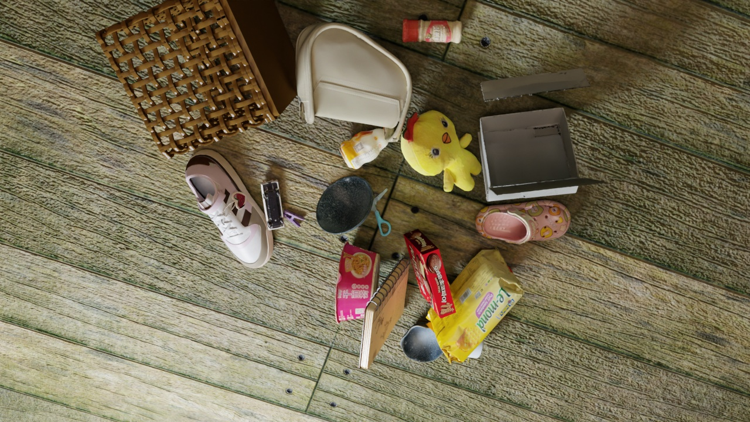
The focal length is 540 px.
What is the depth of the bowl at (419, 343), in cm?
129.6
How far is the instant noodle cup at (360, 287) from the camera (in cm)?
116.5
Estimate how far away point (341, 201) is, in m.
1.111
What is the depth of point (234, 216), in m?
1.100
